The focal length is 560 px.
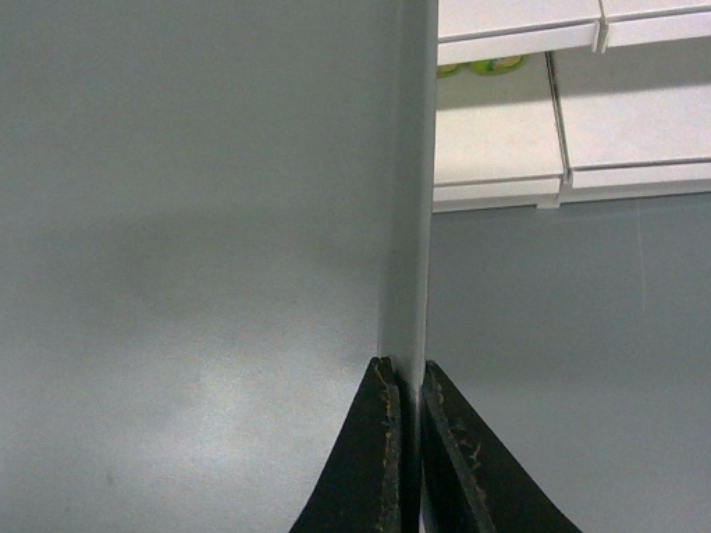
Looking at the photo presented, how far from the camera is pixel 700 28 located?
663mm

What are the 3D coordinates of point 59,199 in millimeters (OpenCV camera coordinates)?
(-69, -16, 128)

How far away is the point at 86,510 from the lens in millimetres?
112

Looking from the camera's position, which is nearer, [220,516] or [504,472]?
[504,472]

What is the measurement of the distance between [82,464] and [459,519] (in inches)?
3.17

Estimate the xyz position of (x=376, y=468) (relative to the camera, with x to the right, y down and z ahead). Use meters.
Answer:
(0.003, 0.026, 0.072)

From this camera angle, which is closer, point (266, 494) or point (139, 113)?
point (266, 494)

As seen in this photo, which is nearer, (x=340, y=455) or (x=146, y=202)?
(x=340, y=455)

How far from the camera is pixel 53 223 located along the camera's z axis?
0.419 ft

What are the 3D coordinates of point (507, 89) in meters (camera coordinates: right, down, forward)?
(0.248, -0.290, 0.907)

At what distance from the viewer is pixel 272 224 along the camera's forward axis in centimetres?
11.8

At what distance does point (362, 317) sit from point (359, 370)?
0.40 inches

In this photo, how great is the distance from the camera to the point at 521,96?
35.31 inches

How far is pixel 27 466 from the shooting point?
11.5 cm

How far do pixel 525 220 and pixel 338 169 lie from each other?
0.923 metres

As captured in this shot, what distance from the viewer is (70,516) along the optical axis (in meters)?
0.112

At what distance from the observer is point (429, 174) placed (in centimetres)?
10.0

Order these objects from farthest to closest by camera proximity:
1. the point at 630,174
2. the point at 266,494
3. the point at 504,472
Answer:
1. the point at 630,174
2. the point at 266,494
3. the point at 504,472

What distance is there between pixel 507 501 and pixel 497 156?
0.881 meters

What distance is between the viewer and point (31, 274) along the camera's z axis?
125 millimetres

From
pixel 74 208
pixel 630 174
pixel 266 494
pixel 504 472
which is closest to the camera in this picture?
pixel 504 472

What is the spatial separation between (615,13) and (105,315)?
0.732 m
